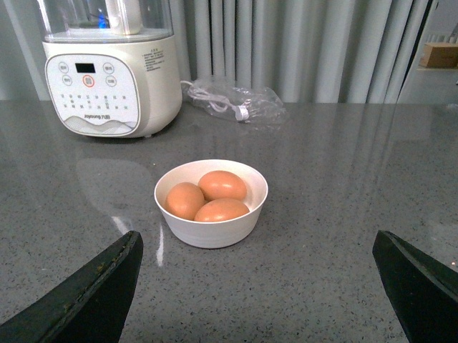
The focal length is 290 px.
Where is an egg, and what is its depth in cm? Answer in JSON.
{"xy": [220, 210], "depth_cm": 27.4}
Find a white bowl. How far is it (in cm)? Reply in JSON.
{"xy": [220, 234], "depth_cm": 26.5}
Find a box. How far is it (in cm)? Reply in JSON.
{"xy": [439, 55], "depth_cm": 71.3}
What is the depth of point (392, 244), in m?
0.090
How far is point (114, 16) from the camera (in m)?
0.436
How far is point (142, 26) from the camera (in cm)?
44.8
